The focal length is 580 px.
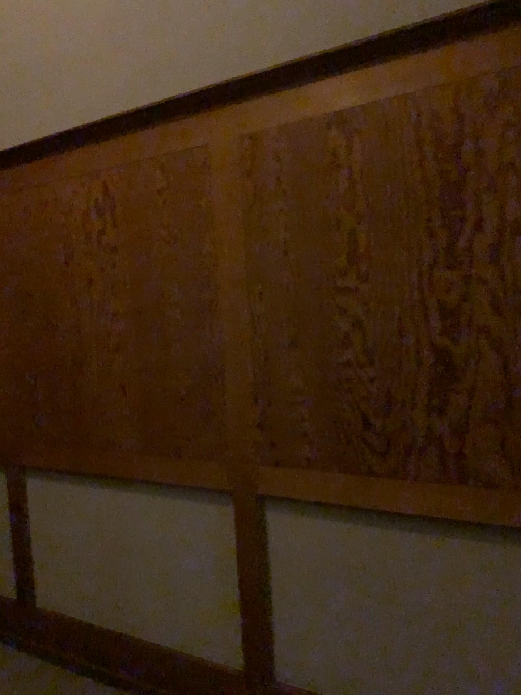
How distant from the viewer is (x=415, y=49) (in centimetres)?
162

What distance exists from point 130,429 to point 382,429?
3.39 ft

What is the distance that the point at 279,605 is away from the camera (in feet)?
6.59

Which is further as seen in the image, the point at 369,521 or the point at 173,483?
the point at 173,483

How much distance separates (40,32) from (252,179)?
1.29m

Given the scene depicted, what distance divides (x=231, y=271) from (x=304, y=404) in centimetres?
51

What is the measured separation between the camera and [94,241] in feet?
7.59

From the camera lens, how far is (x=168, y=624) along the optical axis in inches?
89.6

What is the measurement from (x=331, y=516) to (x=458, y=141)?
1191mm

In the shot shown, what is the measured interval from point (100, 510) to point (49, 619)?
636mm

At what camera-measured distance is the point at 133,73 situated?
219 cm

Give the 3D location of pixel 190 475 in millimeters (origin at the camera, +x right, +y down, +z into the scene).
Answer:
(-256, 499, 2152)

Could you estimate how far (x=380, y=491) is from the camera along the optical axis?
5.78 ft

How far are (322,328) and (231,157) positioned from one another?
66 cm

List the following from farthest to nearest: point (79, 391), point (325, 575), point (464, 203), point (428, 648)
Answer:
point (79, 391) > point (325, 575) > point (428, 648) > point (464, 203)

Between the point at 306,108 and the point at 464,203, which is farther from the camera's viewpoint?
the point at 306,108

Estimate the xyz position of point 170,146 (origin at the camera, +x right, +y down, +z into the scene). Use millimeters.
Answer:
(-318, -694, 2094)

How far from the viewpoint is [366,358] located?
5.76 feet

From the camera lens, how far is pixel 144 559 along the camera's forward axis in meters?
2.34

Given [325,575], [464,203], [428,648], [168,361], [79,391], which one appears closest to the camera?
[464,203]

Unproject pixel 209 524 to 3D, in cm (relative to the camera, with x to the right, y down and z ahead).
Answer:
(-19, 68, 216)

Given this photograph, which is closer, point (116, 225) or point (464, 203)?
point (464, 203)

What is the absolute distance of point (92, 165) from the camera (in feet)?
7.56
